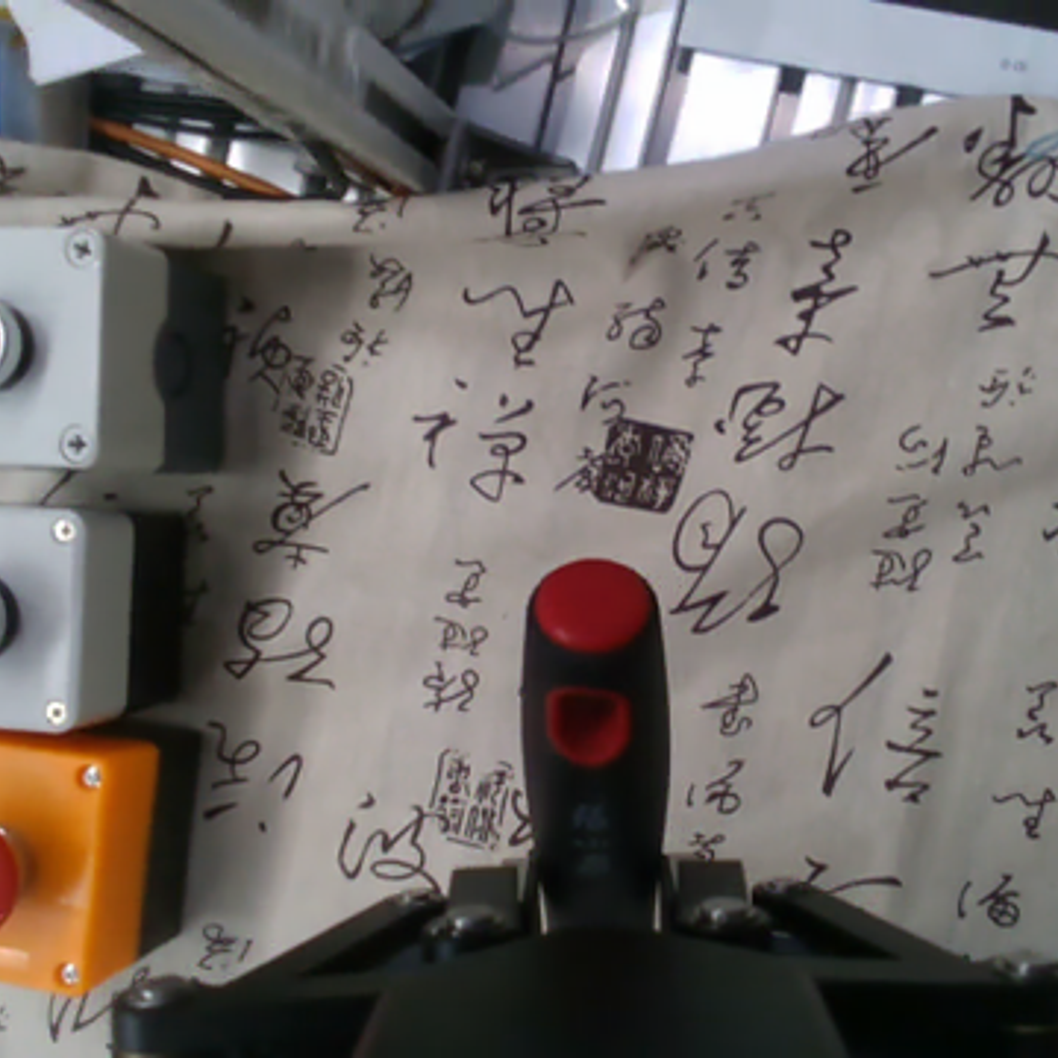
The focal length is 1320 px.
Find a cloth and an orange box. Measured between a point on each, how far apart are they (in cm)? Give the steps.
Cloth: pixel (1027, 395), depth: about 43.8 cm
Orange box: pixel (45, 868), depth: about 43.8 cm
Difference across the image: about 35.8 cm
Depth difference = 43.8 - 43.8 = 0.0 cm
Total distance = sqrt(difference across the image^2 + depth difference^2) = sqrt(35.8^2 + 0.0^2) = 35.8 cm
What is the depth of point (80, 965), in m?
0.438
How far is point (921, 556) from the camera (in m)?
0.449
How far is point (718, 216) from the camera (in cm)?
44.7
